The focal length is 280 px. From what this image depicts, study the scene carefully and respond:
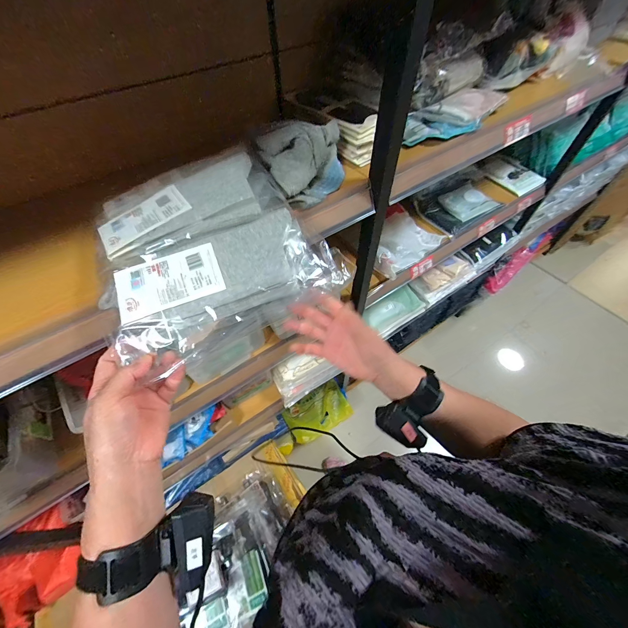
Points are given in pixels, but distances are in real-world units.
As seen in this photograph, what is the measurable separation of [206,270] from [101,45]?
51.5 centimetres

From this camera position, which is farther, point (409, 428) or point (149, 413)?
point (409, 428)

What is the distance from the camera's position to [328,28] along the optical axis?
1.593ft

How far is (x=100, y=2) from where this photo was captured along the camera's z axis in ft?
1.511

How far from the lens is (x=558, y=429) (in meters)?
0.288

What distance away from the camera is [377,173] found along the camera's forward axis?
18.31 inches

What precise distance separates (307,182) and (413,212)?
0.637 metres

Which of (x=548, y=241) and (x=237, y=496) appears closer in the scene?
(x=237, y=496)

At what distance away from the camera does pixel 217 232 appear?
0.343 meters

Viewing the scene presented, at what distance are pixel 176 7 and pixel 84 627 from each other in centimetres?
82.2

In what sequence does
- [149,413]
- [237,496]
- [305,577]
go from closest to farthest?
[305,577]
[149,413]
[237,496]

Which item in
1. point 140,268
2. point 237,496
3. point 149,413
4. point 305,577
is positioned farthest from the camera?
point 237,496

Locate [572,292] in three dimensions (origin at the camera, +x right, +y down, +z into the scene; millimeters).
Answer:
(1842, -154, 2027)

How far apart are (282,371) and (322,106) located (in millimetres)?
689

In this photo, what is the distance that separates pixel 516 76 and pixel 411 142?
376 mm

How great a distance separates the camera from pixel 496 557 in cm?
17.2

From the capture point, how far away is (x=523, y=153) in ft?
3.639

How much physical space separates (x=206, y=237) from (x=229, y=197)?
6.8 centimetres

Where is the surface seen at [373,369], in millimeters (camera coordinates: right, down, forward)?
(77, 72, 369)

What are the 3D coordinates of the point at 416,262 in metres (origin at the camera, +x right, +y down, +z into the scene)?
(0.291, -0.146, 0.811)

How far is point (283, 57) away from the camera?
1.806 feet

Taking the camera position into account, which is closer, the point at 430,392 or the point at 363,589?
the point at 363,589

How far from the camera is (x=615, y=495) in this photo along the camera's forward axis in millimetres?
168
